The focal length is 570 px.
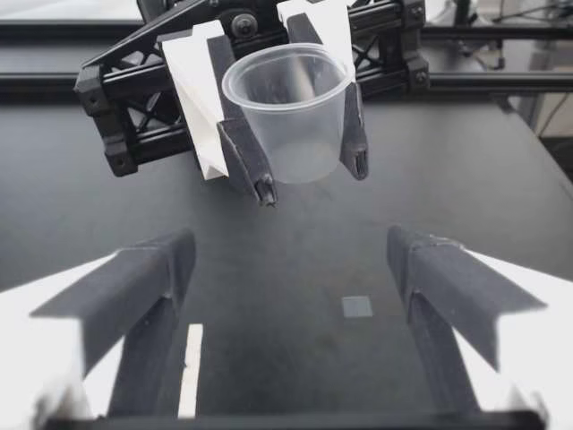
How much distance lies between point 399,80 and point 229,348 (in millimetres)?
182

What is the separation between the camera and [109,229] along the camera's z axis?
1.390 feet

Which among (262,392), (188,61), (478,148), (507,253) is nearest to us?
(188,61)

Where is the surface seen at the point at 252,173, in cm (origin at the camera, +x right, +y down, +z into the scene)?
(-1.8, -1.3, 19.4)

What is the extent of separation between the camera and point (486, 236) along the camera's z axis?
1.384 feet

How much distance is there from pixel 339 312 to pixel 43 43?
53.9 centimetres

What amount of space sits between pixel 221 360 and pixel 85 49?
0.489m

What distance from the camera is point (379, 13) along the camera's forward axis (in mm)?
252

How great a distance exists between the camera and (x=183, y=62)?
0.704 feet

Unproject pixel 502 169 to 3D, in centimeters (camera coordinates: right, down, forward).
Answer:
(17.1, -3.6, 49.2)

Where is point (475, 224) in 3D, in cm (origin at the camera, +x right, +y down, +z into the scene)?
(13.0, 0.9, 43.3)

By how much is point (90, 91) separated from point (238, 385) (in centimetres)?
17.7

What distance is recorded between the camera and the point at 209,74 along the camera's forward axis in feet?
0.705

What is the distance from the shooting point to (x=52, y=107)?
0.568 metres

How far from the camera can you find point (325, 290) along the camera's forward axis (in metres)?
0.377

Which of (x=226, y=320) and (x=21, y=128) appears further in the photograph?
(x=21, y=128)

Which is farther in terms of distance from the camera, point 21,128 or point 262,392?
point 21,128

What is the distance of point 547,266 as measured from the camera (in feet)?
1.302

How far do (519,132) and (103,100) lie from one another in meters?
0.422

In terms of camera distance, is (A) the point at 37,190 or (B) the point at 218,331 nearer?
(B) the point at 218,331

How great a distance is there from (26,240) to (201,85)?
0.868 feet

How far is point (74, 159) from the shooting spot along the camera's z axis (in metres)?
0.496

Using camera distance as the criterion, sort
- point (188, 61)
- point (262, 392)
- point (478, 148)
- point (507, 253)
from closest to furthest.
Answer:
point (188, 61) < point (262, 392) < point (507, 253) < point (478, 148)
